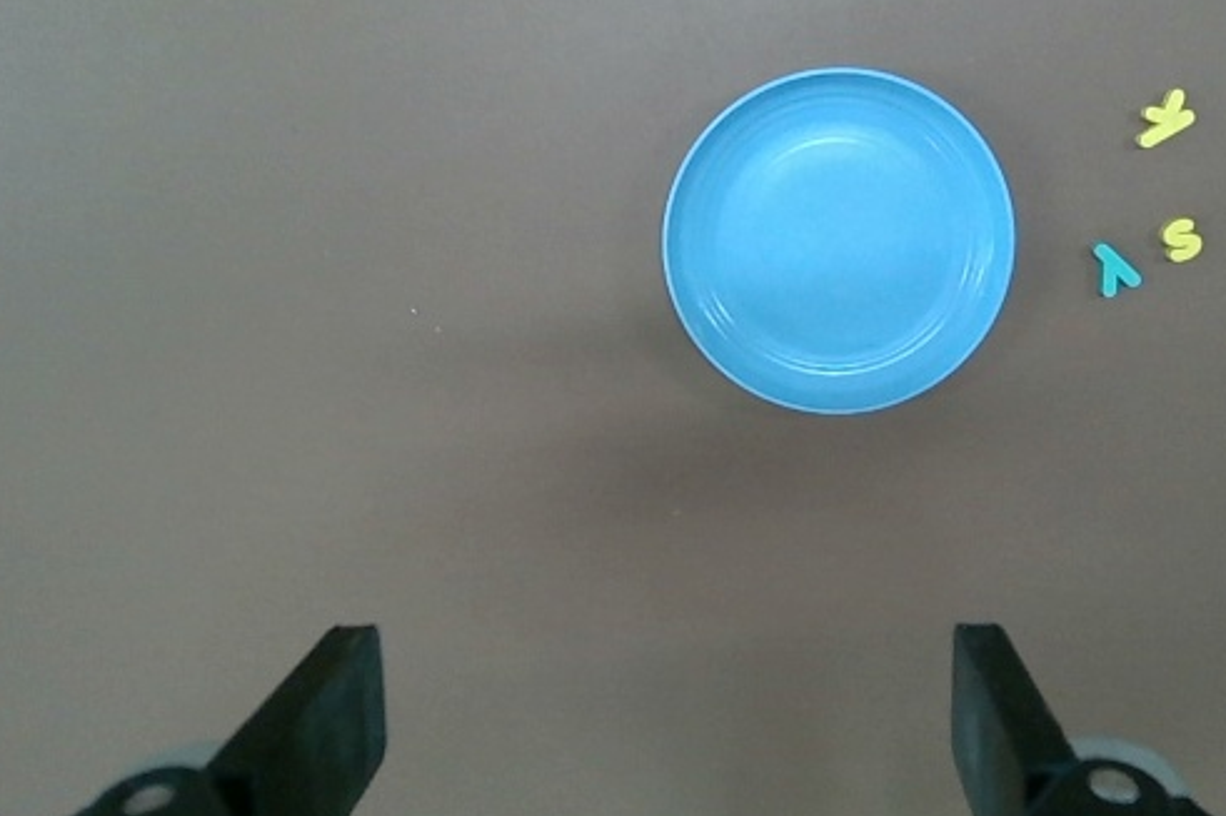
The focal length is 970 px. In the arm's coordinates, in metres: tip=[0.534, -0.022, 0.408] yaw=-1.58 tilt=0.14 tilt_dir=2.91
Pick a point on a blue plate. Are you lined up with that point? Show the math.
Blue plate: pixel (837, 225)
Going straight down, the gripper lands at: (735, 231)
Gap right in the image ≈ 0.059 m
Gap up in the image ≈ 0.002 m
Image right, in the arm's axes = (cos(yaw), sin(yaw)) = (cos(-1.58), sin(-1.58)) = (-0.009, -1.000)
Image up, in the arm's axes = (-sin(yaw), cos(yaw)) = (1.000, -0.009)
Move = gap right × image right + gap up × image up = 0.059 × (-0.009, -1.000) + 0.002 × (1.000, -0.009) = (0.001, -0.059) m
Target = tip + move = (0.534, -0.022) + (0.001, -0.059) = (0.535, -0.081) m
Length of the move = √(0.001² + (-0.059)²) = 0.059 m
Lined up (within 0.02 m)? 0.059 ≥ 0.02, so no
